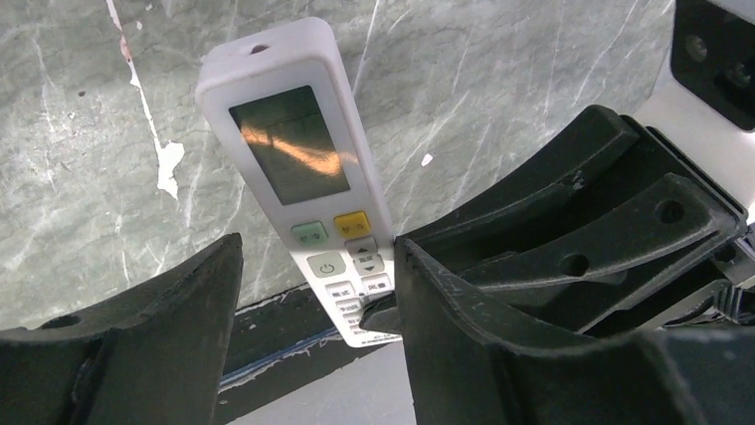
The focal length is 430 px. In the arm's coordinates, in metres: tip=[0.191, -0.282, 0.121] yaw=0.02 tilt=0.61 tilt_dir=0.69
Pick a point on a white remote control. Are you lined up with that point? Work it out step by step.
White remote control: pixel (272, 94)
Going straight down, the gripper lands at: (316, 244)
Offset right in the picture: about -0.018 m
Offset up in the picture: about 0.060 m
Picture right, in the arm's axes = (cos(yaw), sin(yaw)) = (cos(0.02), sin(0.02)) = (1.000, 0.020)
Picture up, in the arm's axes = (-sin(yaw), cos(yaw)) = (-0.020, 1.000)
Move = offset right * picture right + offset up * picture up = -0.018 * (1.000, 0.020) + 0.060 * (-0.020, 1.000) = (-0.019, 0.060) m
Goal = tip + move = (0.191, -0.282) + (-0.019, 0.060) = (0.172, -0.222) m
Distance to move = sqrt((-0.019)^2 + 0.060^2) = 0.063 m
Lined up (within 0.02 m)? 0.063 >= 0.02, so no
